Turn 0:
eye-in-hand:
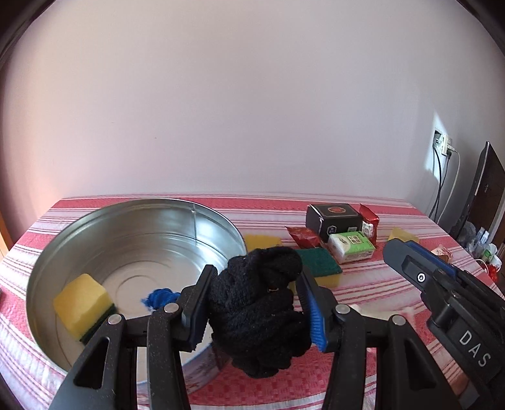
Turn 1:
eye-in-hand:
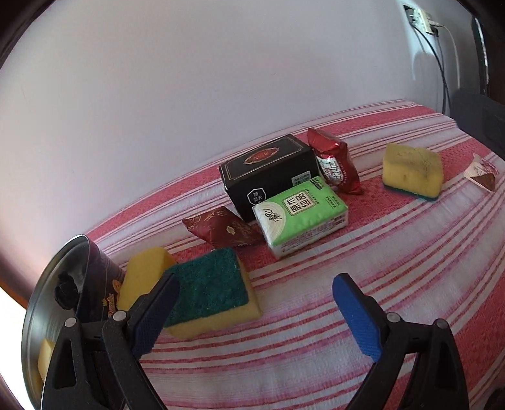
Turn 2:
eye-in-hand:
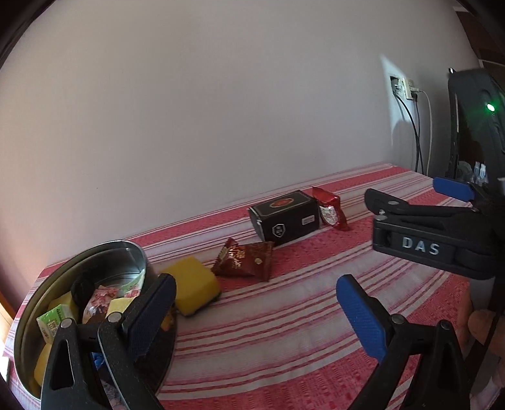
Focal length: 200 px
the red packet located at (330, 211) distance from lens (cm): 27
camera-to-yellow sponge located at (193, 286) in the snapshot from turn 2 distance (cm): 19
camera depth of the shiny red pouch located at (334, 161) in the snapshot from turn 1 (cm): 16
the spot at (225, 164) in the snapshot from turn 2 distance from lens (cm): 43
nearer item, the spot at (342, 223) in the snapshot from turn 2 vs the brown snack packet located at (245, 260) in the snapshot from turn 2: brown snack packet located at (245, 260) in the snapshot from turn 2
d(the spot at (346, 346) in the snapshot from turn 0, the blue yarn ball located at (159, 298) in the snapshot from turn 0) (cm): 18
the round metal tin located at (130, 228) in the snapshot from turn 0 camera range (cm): 28
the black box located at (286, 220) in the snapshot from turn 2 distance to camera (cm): 26
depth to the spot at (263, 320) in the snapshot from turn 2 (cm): 17
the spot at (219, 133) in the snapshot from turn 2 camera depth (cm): 40
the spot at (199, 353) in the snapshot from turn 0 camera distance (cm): 9
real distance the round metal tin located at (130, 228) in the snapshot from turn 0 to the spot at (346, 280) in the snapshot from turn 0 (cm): 34
